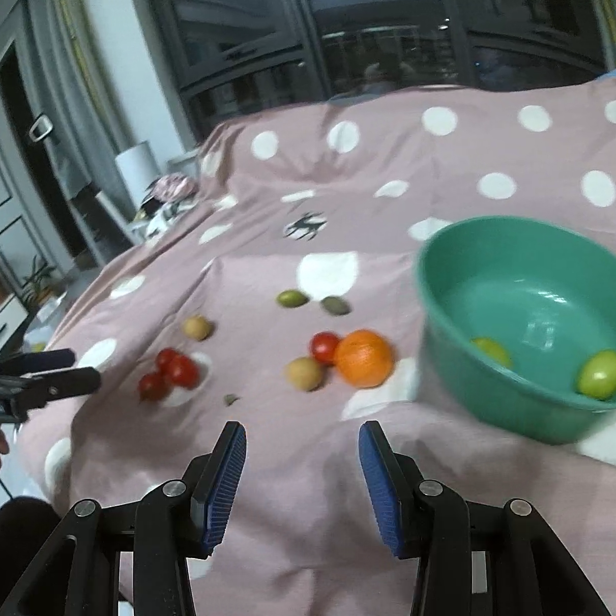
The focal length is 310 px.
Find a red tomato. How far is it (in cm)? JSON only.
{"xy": [324, 343], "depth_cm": 25.4}
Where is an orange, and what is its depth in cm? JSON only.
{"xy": [363, 356], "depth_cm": 21.9}
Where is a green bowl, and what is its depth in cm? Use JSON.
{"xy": [530, 285], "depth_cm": 24.6}
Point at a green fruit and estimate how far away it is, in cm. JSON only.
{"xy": [499, 350], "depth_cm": 18.5}
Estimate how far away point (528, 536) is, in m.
0.053
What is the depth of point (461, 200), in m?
0.428
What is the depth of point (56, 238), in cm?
184.5
